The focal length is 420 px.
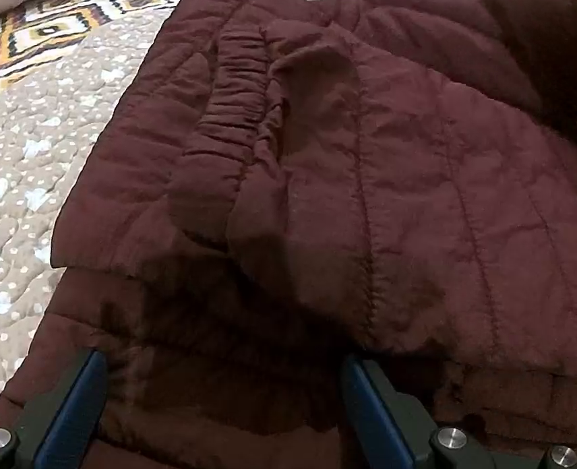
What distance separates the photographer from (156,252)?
0.360ft

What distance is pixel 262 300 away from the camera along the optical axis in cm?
11.3

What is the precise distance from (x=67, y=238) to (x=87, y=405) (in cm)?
5.9

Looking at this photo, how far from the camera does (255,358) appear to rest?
11.2 centimetres

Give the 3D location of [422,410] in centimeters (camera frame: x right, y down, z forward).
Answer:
(3.2, 3.9, 8.5)

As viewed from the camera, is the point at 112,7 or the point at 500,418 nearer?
the point at 500,418

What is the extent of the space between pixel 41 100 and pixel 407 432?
0.281 metres

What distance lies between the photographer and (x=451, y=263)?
11.6 cm

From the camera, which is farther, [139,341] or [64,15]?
[64,15]

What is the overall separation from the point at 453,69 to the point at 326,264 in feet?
0.489

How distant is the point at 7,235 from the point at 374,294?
0.152m

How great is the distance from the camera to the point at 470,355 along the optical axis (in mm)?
104

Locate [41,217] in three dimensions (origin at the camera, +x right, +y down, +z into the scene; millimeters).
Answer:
(-110, -8, 163)

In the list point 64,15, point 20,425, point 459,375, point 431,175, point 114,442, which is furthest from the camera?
point 64,15

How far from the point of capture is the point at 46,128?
21.2 centimetres

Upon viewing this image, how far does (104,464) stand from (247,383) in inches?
1.75

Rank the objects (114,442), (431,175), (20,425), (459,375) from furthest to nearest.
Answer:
(431,175)
(459,375)
(114,442)
(20,425)

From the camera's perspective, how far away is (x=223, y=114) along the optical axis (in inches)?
4.91

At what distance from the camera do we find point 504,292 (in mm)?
114

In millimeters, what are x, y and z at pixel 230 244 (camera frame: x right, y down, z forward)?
(-14, 2, 104)

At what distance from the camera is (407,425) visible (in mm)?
80

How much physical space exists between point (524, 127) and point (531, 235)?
7.7 cm

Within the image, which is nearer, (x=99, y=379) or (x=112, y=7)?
(x=99, y=379)
